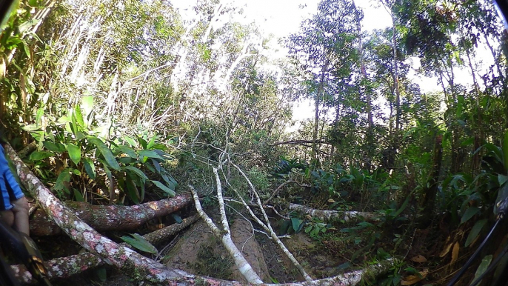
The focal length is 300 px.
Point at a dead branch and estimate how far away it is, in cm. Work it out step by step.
Location: (110, 215)
Opposite edges: (30, 226), (192, 201)
Size in pixels = √((192 - 30)² + (226 - 201)²) = 164 px
Real size ≈ 185.3 cm
Depth = focal length × real size / size in pixels = 300 × 185.3 / 164 = 339.0 cm
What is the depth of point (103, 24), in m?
3.95
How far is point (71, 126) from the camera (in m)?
3.64
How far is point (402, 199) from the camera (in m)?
2.36
